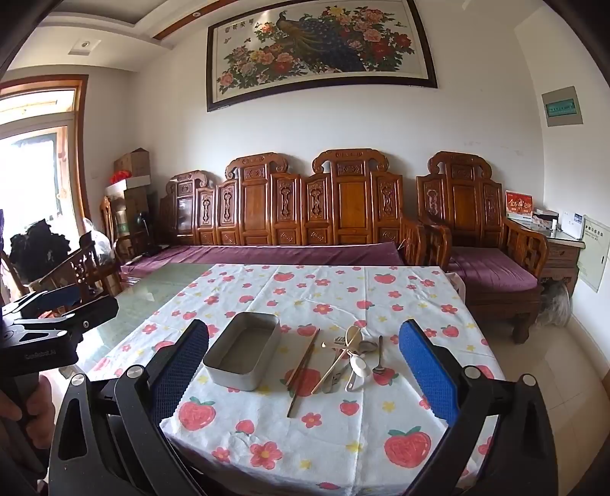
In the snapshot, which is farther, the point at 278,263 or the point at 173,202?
the point at 173,202

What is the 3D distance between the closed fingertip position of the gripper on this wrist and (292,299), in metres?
0.619

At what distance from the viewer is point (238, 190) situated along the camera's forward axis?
1704mm

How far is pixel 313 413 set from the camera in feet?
1.154

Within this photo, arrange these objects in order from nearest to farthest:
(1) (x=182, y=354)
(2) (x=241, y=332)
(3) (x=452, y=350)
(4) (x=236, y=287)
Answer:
(1) (x=182, y=354) < (3) (x=452, y=350) < (2) (x=241, y=332) < (4) (x=236, y=287)

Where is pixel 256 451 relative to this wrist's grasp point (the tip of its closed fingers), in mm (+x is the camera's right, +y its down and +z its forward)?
(-77, 277, 149)

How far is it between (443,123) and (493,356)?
1.534 m

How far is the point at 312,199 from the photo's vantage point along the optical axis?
157.8 centimetres

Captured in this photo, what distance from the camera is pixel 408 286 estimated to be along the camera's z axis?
743 millimetres

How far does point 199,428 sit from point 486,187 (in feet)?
6.266

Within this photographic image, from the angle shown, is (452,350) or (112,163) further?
(112,163)

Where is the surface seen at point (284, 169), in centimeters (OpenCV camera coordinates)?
(-13.6, -62.3, 159.4)

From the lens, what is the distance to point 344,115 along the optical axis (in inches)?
55.00

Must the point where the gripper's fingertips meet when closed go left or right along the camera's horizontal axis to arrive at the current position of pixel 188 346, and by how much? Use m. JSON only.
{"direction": "left", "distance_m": 0.053}

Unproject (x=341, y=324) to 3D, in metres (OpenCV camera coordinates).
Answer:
(0.100, 0.177, 0.601)

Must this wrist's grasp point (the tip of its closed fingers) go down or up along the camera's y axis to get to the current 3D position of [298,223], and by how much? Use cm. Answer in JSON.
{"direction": "up", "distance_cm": 27.5}

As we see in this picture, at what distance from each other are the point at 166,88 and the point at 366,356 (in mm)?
2645

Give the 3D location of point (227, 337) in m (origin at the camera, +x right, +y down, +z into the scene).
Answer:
(-0.185, 0.193, 0.527)

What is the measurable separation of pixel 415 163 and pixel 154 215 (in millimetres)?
2377

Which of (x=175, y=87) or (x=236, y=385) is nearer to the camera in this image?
(x=236, y=385)

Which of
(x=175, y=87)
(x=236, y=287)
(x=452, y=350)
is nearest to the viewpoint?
(x=452, y=350)

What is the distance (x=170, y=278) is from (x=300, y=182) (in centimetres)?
105.7

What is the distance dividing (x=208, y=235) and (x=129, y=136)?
5.488 feet

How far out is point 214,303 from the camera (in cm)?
73.9

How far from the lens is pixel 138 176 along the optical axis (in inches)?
69.93

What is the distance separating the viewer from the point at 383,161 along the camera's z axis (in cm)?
140.2

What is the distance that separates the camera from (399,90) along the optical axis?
1.226m
